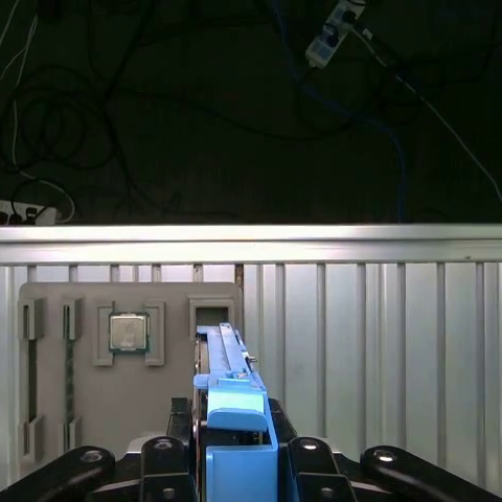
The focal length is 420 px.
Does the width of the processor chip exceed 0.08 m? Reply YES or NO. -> NO
